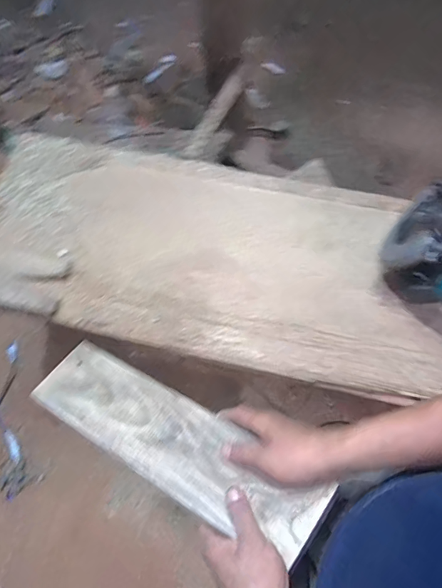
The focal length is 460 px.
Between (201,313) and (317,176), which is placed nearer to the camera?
(201,313)

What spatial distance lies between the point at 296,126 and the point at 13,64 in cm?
127.0

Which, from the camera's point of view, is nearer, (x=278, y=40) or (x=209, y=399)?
(x=209, y=399)

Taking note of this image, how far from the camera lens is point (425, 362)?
838mm

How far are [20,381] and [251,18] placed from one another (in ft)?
5.634

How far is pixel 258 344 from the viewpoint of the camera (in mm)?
868

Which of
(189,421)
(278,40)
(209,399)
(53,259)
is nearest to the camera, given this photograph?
(189,421)

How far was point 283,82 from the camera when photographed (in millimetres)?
2023

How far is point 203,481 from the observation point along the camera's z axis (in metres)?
0.518

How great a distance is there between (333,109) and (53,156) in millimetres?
1402

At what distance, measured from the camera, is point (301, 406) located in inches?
54.54

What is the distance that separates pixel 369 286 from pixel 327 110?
4.617ft

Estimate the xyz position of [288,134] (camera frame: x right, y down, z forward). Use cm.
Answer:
(28.6, -67.9, 193.0)

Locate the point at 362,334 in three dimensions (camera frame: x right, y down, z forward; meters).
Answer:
(0.270, 0.077, 0.869)

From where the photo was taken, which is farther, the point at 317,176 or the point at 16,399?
the point at 16,399

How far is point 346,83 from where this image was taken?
1.935 metres

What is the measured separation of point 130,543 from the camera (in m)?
1.397

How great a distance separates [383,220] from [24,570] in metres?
1.421

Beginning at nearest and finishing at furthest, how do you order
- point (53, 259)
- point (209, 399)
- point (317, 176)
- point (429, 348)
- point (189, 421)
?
point (189, 421)
point (429, 348)
point (53, 259)
point (317, 176)
point (209, 399)

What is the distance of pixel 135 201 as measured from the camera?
0.968 m

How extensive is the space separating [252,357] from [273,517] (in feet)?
1.313

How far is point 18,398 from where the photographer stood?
1.477 meters

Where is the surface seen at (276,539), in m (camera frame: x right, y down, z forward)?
(0.056, 0.251, 0.463)
